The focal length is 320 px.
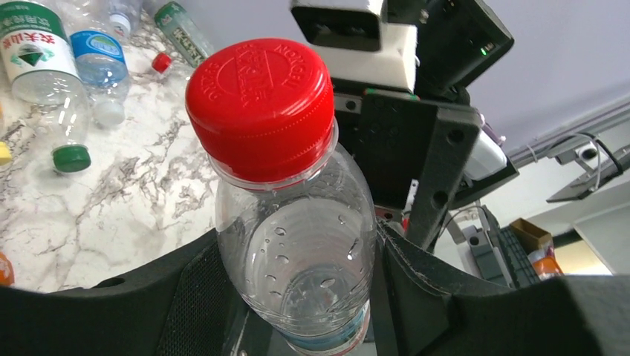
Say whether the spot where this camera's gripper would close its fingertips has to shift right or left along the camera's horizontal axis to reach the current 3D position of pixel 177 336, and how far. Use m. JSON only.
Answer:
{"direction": "left", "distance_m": 0.025}

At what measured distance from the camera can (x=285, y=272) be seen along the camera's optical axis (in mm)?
101

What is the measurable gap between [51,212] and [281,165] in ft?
1.246

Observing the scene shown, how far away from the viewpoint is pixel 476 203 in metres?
0.887

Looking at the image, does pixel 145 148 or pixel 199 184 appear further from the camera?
pixel 199 184

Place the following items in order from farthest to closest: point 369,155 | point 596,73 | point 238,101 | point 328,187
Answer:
point 596,73, point 369,155, point 328,187, point 238,101

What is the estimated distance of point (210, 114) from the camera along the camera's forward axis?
0.220 ft

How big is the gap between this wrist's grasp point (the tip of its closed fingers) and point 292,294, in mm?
47

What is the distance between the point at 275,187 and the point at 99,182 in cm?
40.7

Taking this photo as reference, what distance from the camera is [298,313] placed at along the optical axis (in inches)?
4.41

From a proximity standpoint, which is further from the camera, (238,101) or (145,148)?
(145,148)

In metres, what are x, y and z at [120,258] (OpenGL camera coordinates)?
(-0.231, -0.090, -0.374)

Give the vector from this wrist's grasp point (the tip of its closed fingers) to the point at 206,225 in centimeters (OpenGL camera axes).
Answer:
(-17.1, -5.0, -36.3)

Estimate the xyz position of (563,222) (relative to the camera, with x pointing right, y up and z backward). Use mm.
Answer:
(2008, -327, -2604)

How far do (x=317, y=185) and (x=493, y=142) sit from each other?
42.8cm

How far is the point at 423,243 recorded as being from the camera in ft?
0.553

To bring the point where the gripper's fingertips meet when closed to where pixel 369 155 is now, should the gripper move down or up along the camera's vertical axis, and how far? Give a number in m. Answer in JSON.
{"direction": "up", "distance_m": 0.034}

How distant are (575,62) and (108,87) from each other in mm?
826

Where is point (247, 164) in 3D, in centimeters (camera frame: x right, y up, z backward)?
(-1.6, 0.4, -7.2)

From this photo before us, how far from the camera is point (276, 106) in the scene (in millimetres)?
66

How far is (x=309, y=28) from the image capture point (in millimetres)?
160

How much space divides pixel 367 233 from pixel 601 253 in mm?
3264

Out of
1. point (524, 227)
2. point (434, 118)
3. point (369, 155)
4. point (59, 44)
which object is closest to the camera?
point (434, 118)

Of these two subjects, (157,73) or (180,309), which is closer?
(180,309)

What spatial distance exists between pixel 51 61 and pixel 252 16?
16.27 inches

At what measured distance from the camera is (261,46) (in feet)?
0.248

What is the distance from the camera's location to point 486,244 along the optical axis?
0.814 meters
